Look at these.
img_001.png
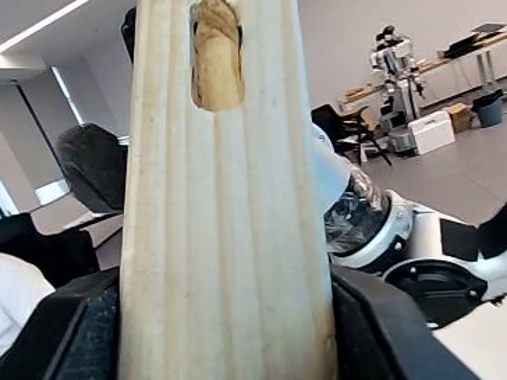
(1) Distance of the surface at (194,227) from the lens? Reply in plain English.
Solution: 80 millimeters, roughly.
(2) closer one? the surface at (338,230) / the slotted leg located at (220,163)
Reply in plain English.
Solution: Closer: the slotted leg located at (220,163)
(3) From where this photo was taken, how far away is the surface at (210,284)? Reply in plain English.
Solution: Approximately 75 millimeters.
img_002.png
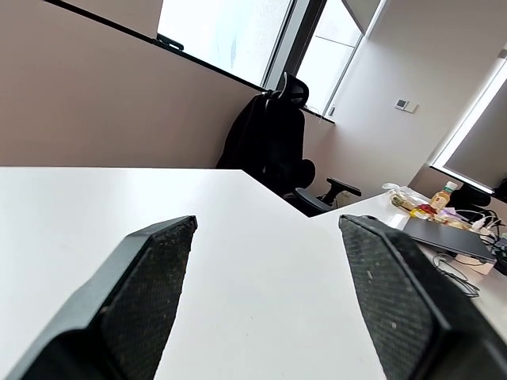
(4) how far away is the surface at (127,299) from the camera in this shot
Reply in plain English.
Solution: Somewhere near 57 millimeters.
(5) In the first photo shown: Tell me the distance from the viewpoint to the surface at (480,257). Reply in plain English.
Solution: 317 millimeters from the camera.
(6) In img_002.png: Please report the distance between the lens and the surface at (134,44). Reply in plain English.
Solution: I'd say 836 millimeters.
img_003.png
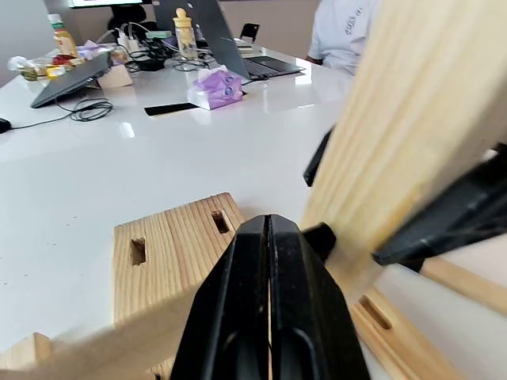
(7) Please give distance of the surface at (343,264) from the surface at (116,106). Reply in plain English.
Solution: Roughly 750 millimeters in a straight line.
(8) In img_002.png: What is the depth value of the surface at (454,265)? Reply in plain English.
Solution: 702 millimeters or so.
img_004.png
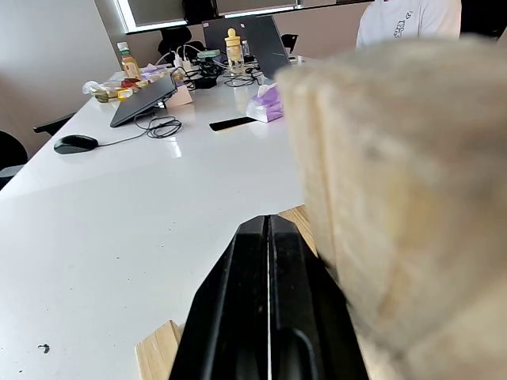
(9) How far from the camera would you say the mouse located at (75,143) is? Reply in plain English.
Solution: Its depth is about 609 millimeters.
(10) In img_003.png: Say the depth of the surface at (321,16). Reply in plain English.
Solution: It's roughly 1157 millimeters from the lens.
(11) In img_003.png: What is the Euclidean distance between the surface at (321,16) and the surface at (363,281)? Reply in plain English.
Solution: Looks like 1428 millimeters.
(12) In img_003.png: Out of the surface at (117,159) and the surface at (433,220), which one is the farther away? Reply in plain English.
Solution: That would be the surface at (117,159).
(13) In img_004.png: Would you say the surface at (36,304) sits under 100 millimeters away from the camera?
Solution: No
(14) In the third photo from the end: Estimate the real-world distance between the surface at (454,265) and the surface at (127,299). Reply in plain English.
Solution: Roughly 887 millimeters in a straight line.
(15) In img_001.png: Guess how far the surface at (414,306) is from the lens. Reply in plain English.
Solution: Looks like 72 millimeters.
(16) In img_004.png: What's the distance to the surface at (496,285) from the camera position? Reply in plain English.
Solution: Close to 73 millimeters.
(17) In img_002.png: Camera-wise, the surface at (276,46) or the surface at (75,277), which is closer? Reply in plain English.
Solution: The surface at (75,277) is nearer.
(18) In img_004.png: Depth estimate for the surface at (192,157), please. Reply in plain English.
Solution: Maybe 527 millimeters.
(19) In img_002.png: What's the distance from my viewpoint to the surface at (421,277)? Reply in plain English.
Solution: Depth: 57 millimeters.
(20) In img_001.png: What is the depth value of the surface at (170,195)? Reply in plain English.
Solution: About 84 millimeters.
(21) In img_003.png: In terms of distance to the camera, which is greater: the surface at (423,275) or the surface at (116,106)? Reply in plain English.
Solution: The surface at (116,106) sits farther back.
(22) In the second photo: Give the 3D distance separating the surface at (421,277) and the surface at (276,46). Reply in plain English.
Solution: Close to 1839 millimeters.
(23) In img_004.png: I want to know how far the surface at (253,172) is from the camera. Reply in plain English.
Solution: The depth is 448 millimeters.
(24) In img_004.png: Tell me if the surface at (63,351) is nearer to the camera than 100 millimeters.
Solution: No
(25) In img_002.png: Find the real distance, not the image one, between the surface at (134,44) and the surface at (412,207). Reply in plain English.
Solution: I'd say 1259 millimeters.
